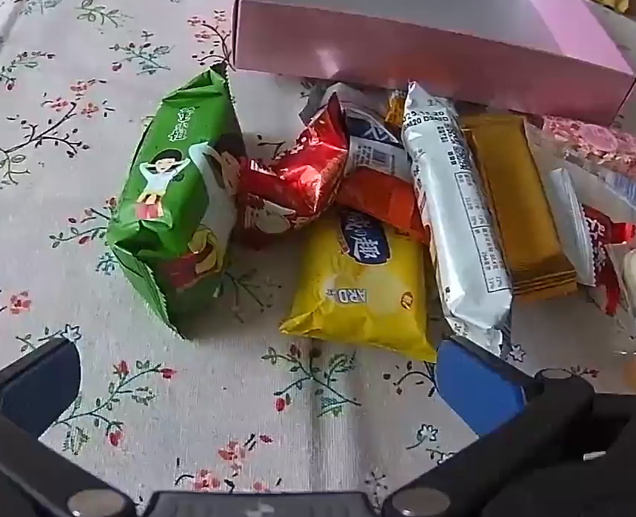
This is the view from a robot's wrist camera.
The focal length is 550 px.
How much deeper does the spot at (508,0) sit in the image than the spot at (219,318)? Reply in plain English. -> By about 18.6 cm.
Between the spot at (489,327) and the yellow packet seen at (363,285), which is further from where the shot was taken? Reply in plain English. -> My answer is the yellow packet seen at (363,285).
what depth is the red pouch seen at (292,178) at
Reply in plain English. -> Roughly 22.9 cm from the viewpoint.
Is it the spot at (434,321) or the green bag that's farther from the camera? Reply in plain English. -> The spot at (434,321) is the farther one.
